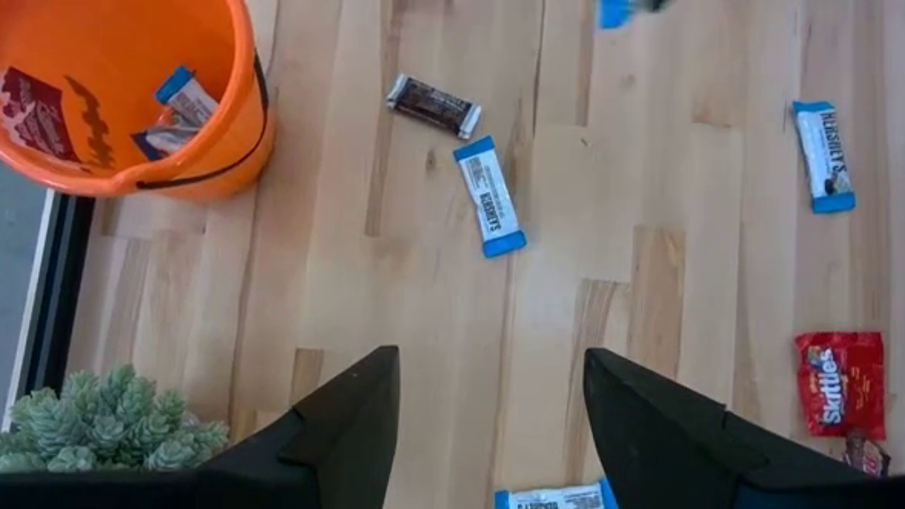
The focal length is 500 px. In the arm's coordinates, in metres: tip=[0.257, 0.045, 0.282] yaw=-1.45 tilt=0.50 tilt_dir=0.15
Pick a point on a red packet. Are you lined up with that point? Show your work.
Red packet: at (841, 355)
Going straight down, the gripper lands at: (469, 360)
Offset right in the picture: about 0.294 m
Offset up in the picture: about 0.002 m
Picture right, in the arm's axes = (cos(yaw), sin(yaw)) = (cos(-1.45), sin(-1.45)) = (0.121, -0.993)
Picture up, in the arm's axes = (-sin(yaw), cos(yaw)) = (0.993, 0.121)
Move = offset right * picture right + offset up * picture up = 0.294 * (0.121, -0.993) + 0.002 * (0.993, 0.121) = (0.038, -0.292) m
Target = tip + move = (0.257, 0.045) + (0.038, -0.292) = (0.295, -0.247) m
Distance to move = sqrt(0.038^2 + (-0.292)^2) = 0.294 m
Lined up (within 0.02 m)? 0.294 >= 0.02, so no
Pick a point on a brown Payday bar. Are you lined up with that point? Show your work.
Brown Payday bar: at (415, 99)
Going straight down, the gripper lands at: (469, 360)
Offset right in the picture: about -0.043 m
Offset up in the picture: about 0.217 m
Picture right, in the arm's axes = (cos(yaw), sin(yaw)) = (cos(-1.45), sin(-1.45)) = (0.121, -0.993)
Picture up, in the arm's axes = (-sin(yaw), cos(yaw)) = (0.993, 0.121)
Move = offset right * picture right + offset up * picture up = -0.043 * (0.121, -0.993) + 0.217 * (0.993, 0.121) = (0.210, 0.069) m
Target = tip + move = (0.257, 0.045) + (0.210, 0.069) = (0.467, 0.114) m
Distance to move = sqrt(0.210^2 + 0.069^2) = 0.221 m
Lined up (within 0.02 m)? 0.221 >= 0.02, so no
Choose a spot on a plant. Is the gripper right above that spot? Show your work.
Plant: at (114, 425)
Going straight down, the gripper lands at: (469, 360)
Offset right in the picture: about -0.212 m
Offset up in the picture: about -0.036 m
Picture right, in the arm's axes = (cos(yaw), sin(yaw)) = (cos(-1.45), sin(-1.45)) = (0.121, -0.993)
Picture up, in the arm's axes = (-sin(yaw), cos(yaw)) = (0.993, 0.121)
Move = offset right * picture right + offset up * picture up = -0.212 * (0.121, -0.993) + (-0.036) * (0.993, 0.121) = (-0.061, 0.206) m
Target = tip + move = (0.257, 0.045) + (-0.061, 0.206) = (0.196, 0.251) m
Distance to move = sqrt((-0.061)^2 + 0.206^2) = 0.215 m
Lined up (within 0.02 m)? 0.215 >= 0.02, so no
